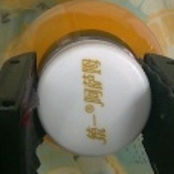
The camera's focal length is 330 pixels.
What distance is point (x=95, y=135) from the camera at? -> 95 millimetres from the camera.
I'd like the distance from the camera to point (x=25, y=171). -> It's 80 millimetres away.
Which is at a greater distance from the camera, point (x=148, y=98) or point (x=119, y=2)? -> Point (x=119, y=2) is further.
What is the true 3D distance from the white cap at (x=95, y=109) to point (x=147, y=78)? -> The distance is about 19 millimetres.
